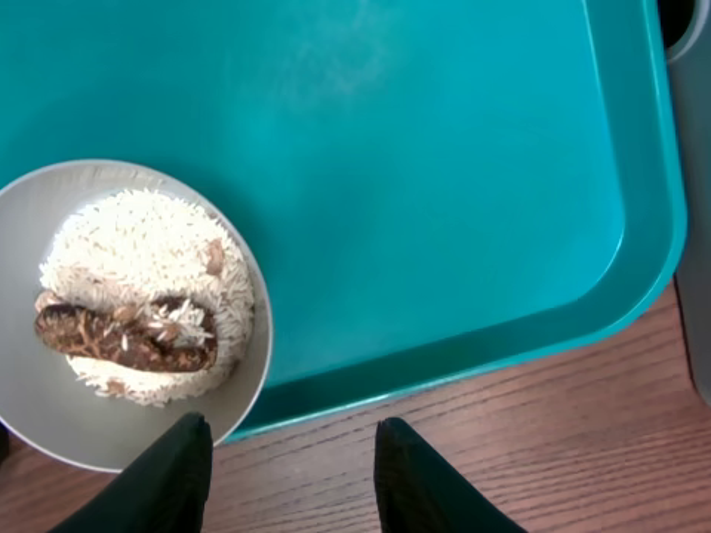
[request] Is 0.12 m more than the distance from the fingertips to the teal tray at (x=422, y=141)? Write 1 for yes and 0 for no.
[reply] 0
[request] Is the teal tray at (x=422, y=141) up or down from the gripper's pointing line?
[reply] up
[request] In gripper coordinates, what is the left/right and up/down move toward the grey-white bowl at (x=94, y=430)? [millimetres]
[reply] left 84 mm, down 78 mm
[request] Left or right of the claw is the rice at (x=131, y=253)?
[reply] left
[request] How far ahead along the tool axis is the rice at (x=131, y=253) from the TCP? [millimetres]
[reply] 112 mm
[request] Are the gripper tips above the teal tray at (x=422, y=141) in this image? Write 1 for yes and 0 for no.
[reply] 0
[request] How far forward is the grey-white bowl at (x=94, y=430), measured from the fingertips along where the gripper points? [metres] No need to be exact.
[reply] 0.08 m
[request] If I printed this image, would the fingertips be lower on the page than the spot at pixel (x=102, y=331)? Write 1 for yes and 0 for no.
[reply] 1
